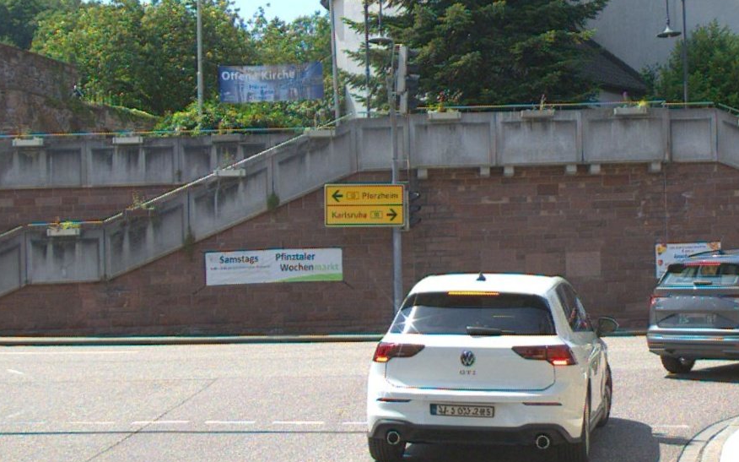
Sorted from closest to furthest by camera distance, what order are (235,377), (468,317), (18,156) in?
(468,317) → (235,377) → (18,156)

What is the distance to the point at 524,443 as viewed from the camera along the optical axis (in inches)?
388

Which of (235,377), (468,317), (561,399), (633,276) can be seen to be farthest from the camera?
(633,276)

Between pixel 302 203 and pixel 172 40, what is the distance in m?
21.8

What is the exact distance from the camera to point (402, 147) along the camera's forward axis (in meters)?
34.7

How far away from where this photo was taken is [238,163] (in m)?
38.0

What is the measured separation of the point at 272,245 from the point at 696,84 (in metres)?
17.7

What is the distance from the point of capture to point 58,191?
3827 centimetres

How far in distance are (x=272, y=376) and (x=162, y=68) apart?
1579 inches

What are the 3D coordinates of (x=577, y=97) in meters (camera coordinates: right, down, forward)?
(6.09, -3.74, 39.73)

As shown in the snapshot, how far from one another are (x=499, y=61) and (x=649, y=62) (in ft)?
38.6

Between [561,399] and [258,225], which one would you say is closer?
[561,399]

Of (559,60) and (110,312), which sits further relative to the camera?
(559,60)

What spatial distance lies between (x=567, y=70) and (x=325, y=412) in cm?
2720

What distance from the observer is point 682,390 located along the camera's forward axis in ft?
55.4

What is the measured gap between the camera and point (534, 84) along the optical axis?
3948 centimetres

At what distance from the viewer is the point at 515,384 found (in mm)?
10005

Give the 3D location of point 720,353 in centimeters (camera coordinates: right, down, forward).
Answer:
(451, 150, 1725)

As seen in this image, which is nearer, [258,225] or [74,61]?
[258,225]

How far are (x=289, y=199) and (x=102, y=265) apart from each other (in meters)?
5.02

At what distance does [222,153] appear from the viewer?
125ft

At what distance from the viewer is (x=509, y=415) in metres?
9.98

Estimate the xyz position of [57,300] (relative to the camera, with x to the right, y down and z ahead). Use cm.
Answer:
(-797, 169, 3549)
